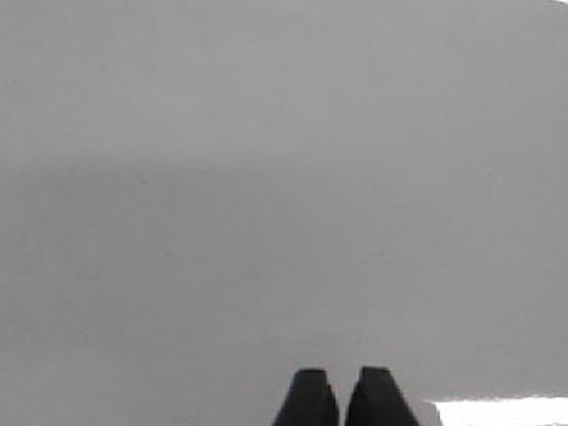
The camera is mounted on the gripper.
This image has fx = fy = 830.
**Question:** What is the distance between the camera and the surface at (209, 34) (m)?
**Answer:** 0.20m

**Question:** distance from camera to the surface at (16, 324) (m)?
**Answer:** 0.19m

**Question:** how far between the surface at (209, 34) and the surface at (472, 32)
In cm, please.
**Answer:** 6cm

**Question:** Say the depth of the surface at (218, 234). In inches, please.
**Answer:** 7in

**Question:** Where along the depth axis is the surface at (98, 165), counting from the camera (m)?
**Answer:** 0.19m

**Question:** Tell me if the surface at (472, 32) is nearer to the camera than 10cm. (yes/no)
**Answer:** no

